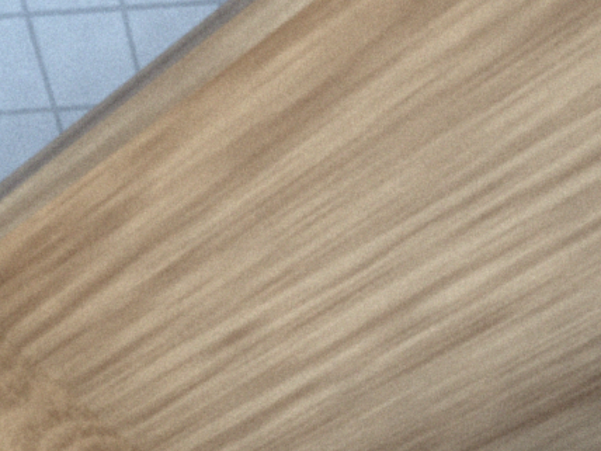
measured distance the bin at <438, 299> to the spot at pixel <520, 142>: 4.4 cm
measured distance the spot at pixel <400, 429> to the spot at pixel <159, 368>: 6.8 cm
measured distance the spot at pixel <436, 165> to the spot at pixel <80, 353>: 10.4 cm
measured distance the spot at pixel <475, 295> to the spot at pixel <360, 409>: 4.7 cm
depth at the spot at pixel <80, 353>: 19.4 cm
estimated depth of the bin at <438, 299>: 17.9 cm
